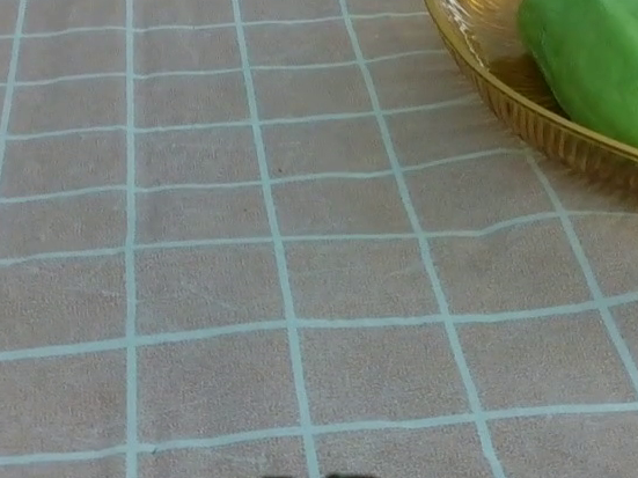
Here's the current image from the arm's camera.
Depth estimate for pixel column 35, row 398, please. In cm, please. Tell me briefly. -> 28.9 cm or so.
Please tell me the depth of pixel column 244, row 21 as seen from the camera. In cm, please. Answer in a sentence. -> I'd estimate 45.9 cm.
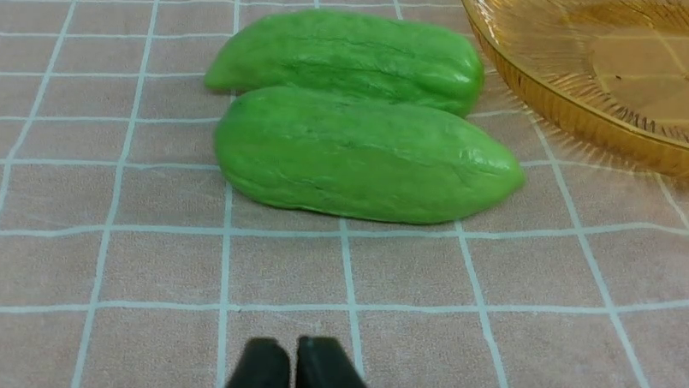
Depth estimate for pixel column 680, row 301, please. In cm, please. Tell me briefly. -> 29.9 cm or so.
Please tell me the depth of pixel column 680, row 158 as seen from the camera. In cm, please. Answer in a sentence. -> I'd estimate 32.9 cm.
